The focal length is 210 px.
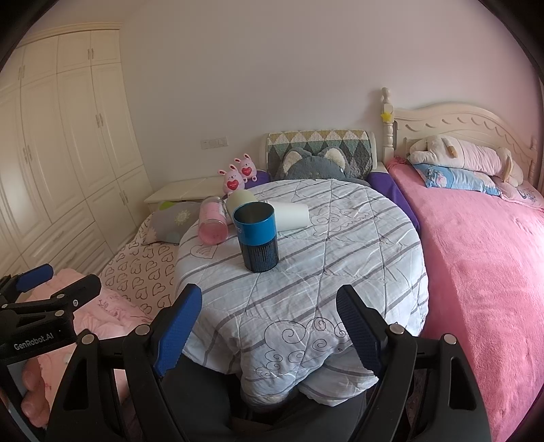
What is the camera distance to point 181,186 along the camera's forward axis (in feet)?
5.717

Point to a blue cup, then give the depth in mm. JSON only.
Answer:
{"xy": [258, 237], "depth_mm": 322}

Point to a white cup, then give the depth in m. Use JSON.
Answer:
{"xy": [291, 215], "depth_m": 0.437}

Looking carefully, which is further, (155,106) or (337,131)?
(155,106)

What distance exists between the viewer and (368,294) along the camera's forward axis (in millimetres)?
284

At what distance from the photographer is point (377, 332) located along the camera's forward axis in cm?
7.1

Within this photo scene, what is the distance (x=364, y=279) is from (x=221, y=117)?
1579 millimetres

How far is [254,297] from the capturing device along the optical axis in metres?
0.323

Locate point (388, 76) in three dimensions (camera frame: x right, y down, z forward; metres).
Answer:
(0.780, -1.017, 0.903)

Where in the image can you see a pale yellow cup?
(241,199)

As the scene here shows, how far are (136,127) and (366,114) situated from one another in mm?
2095

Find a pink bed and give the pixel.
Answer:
(483, 272)

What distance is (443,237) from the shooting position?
1.801 ft

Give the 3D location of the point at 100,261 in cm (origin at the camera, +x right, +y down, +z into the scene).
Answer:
(-155.2, 26.0, 147.0)

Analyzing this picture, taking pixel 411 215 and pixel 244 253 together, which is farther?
pixel 411 215

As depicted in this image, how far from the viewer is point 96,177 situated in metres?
1.374

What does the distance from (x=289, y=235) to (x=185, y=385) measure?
1.388ft

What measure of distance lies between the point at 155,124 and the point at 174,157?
40.5 cm

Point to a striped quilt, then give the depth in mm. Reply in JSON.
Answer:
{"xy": [306, 272], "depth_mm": 350}

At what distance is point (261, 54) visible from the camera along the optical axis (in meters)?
1.071

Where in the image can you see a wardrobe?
(61, 153)

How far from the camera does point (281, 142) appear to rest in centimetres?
125.9
